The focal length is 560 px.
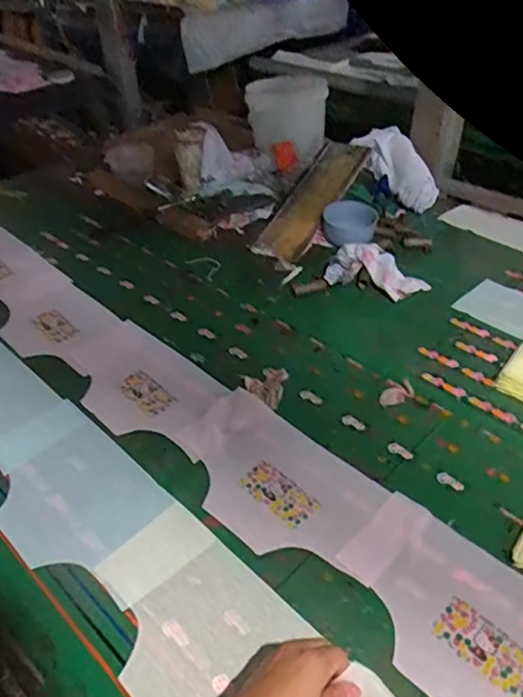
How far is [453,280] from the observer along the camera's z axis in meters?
1.019

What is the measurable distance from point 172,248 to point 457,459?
0.706m

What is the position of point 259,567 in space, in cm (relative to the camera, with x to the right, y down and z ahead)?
(-0.2, 24.5, 62.6)

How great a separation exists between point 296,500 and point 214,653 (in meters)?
0.199

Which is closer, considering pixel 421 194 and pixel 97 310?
pixel 97 310

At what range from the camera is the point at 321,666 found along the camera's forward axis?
1.586ft

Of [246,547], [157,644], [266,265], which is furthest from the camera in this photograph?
[266,265]

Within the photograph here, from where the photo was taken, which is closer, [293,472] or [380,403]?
[293,472]

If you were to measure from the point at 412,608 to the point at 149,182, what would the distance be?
130.7 centimetres

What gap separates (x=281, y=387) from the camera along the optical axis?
828mm

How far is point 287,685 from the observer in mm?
459

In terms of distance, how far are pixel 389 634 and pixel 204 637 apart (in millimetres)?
187

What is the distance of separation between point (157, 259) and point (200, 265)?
93 mm

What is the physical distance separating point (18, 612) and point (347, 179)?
1.017 metres

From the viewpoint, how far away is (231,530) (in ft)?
2.145

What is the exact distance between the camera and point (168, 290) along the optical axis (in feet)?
3.532

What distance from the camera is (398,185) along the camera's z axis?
1.231 meters

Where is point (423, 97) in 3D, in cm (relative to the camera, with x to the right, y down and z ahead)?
(35.8, -55.4, 123.7)

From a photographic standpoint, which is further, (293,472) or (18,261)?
(18,261)

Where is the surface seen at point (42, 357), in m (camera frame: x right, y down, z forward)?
(-0.361, 0.015, 0.922)

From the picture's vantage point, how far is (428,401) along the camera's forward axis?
2.659ft

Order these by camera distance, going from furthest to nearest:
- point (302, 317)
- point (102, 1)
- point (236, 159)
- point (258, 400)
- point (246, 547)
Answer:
1. point (102, 1)
2. point (236, 159)
3. point (302, 317)
4. point (258, 400)
5. point (246, 547)

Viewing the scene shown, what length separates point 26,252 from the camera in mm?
1146
